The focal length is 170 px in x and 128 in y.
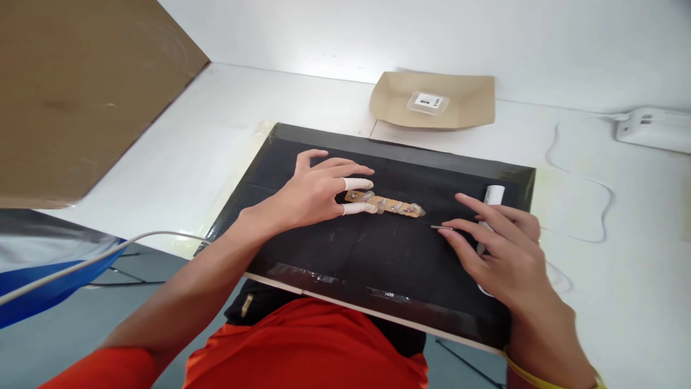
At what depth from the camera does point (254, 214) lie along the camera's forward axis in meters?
0.17

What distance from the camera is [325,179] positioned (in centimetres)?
17.0

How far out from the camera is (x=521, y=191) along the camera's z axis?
0.837 ft

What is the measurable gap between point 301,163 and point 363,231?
15.6cm

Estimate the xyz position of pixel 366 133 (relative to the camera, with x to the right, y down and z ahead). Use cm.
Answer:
(4.0, -14.3, 30.2)

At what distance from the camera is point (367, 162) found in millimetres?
279

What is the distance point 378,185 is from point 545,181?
0.26 m

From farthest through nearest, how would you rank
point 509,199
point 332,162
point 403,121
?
point 403,121
point 509,199
point 332,162

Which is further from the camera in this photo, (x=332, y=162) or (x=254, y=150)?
(x=254, y=150)

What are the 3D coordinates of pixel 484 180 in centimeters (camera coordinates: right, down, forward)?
(22.0, -2.7, 26.2)

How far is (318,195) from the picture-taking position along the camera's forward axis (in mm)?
170

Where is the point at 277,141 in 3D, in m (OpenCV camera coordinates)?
(-0.122, -0.124, 0.305)

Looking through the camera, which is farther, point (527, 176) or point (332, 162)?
point (527, 176)

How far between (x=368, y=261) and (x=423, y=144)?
265 mm

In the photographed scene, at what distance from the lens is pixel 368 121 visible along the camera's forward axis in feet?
1.00

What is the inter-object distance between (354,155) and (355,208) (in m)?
0.13

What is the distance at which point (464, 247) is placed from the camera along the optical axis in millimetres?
191

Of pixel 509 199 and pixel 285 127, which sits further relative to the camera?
pixel 285 127

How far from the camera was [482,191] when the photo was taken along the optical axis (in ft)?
0.85

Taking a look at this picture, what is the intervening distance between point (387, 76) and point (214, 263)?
0.43m

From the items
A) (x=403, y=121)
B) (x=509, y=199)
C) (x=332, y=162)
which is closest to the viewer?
(x=332, y=162)

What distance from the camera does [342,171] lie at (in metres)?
0.19

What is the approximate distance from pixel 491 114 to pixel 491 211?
0.23 metres
